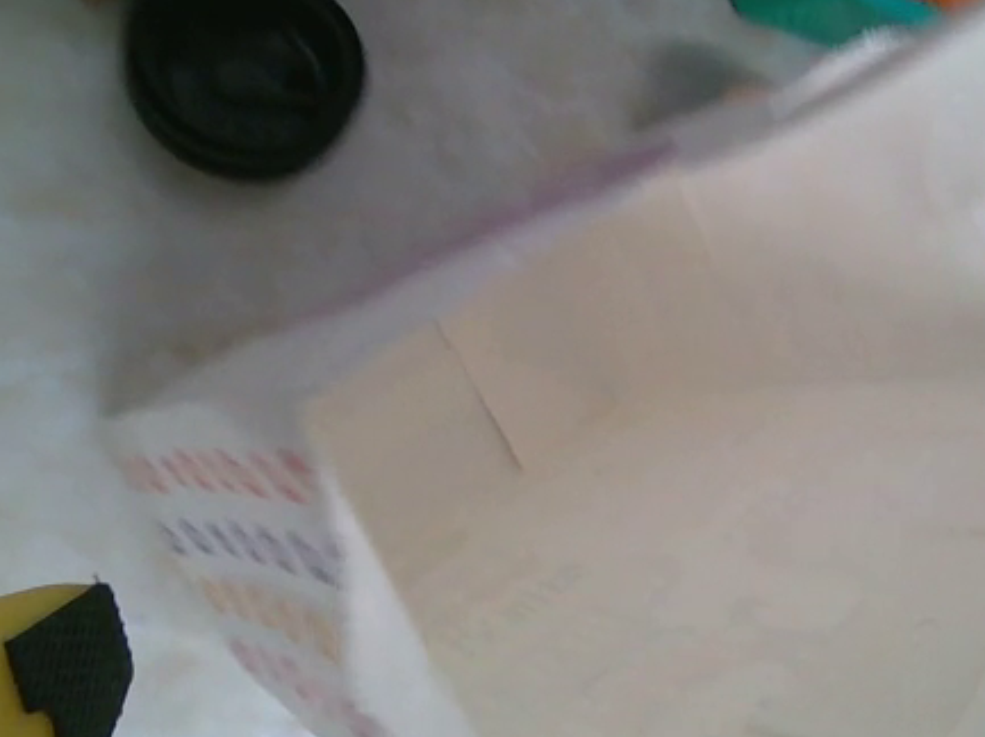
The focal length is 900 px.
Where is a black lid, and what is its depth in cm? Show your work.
Location: (242, 58)
Opposite edges: (126, 67), (362, 67)
Size in the image = 362 − 126 = 236 px
Physical size ≈ 8.8 cm
Depth = focal length × physical size ÷ size in the image = 900 × 8.8 ÷ 236 = 33.6 cm
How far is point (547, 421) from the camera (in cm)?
41.4
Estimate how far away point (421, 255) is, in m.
0.411
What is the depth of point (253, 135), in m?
0.352
